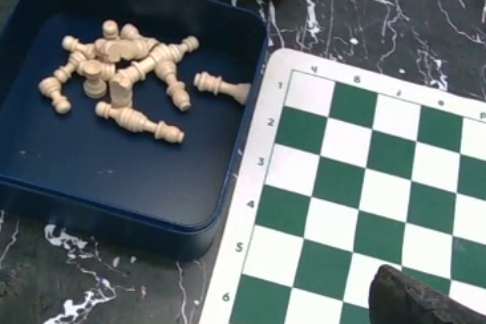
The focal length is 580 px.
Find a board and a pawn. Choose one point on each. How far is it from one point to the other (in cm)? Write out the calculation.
Board: at (426, 182), depth ≈ 44.7 cm
Pawn: at (207, 82), depth ≈ 44.6 cm
Difference across the image ≈ 18.7 cm
Depth difference = 44.7 - 44.6 = 0.1 cm
Distance = sqrt(difference across the image^2 + depth difference^2) = sqrt(18.7^2 + 0.1^2) = 18.7 cm
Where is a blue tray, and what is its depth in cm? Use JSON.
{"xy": [82, 175], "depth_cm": 42.0}
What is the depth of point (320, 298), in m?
0.40
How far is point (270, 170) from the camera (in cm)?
43.8
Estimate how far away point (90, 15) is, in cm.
46.9
